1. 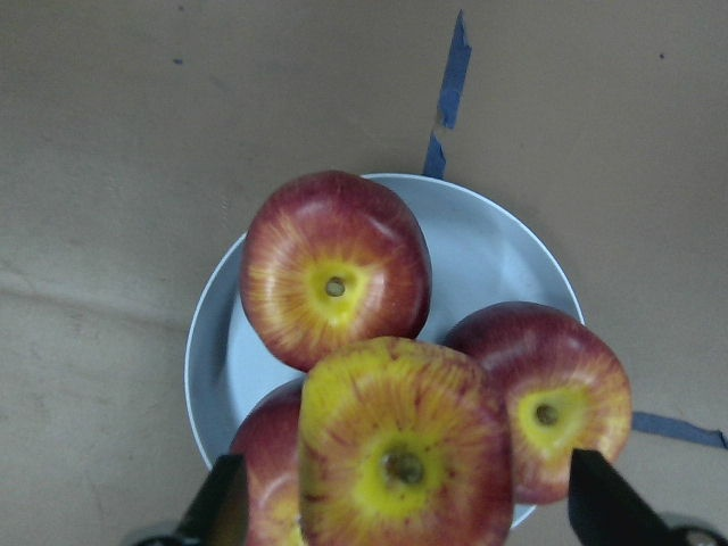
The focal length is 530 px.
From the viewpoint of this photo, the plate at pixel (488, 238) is 24 centimeters away.
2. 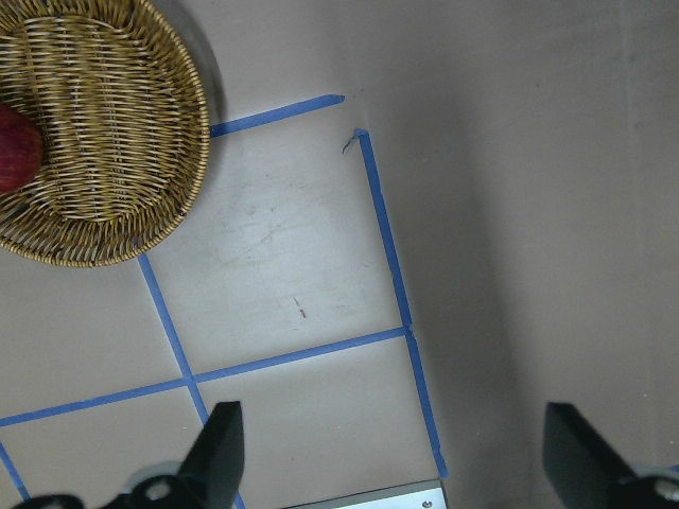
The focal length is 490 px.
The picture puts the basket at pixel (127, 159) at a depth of 44 centimeters.
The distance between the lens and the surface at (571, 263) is 48 centimeters.
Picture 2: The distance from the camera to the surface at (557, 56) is 43 centimeters.
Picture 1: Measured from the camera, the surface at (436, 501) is 13 centimeters away.
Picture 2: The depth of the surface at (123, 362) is 51 centimeters.
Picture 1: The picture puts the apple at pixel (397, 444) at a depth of 13 centimeters.
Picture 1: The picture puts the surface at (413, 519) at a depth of 13 centimeters.
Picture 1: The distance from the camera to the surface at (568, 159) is 25 centimeters.
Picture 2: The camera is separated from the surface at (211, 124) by 44 centimeters.
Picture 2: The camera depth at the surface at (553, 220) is 47 centimeters.
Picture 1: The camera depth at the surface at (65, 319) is 25 centimeters.
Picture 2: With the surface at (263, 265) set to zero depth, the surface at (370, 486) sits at 7 centimeters.
